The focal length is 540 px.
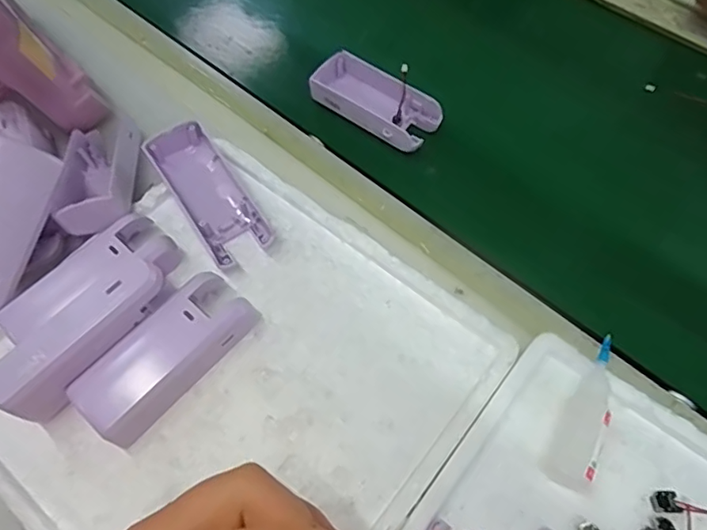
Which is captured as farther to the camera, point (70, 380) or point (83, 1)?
point (83, 1)

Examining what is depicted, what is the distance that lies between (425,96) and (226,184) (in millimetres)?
175

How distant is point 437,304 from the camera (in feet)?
1.146

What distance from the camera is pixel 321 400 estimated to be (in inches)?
12.98

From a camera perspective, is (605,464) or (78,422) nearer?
(605,464)

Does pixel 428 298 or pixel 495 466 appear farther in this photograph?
pixel 428 298

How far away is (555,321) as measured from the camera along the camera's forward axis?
1.189 feet

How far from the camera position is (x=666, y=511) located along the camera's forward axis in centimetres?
28.2

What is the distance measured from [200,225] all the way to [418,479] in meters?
0.210

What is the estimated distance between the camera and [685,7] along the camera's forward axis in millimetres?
496

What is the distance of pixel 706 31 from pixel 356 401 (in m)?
0.456

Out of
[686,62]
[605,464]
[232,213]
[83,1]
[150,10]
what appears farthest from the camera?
[150,10]

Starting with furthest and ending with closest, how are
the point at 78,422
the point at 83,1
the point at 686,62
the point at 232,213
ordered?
the point at 83,1
the point at 686,62
the point at 232,213
the point at 78,422

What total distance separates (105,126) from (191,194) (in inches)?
4.94

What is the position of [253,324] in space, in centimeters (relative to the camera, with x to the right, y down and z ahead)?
(-6.4, 3.8, 35.1)

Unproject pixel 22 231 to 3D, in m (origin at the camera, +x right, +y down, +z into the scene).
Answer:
(-0.204, -0.021, 0.344)

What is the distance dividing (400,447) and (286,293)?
12.3cm

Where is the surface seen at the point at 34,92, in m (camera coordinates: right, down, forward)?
(-0.223, -0.121, 0.390)

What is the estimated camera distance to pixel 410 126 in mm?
456

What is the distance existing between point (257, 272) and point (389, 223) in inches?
4.14

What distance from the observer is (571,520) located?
0.286 meters

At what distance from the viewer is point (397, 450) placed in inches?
12.22

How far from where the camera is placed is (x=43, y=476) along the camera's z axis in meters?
0.317
